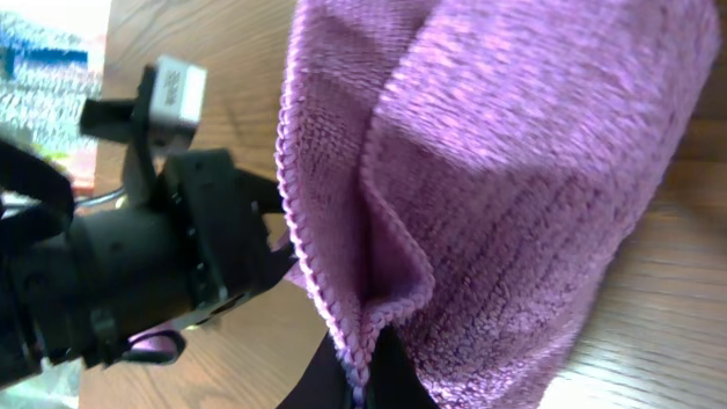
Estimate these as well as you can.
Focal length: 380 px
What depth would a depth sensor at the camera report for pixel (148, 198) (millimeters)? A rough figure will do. 167
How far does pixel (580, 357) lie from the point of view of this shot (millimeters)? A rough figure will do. 151
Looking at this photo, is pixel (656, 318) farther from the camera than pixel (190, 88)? No
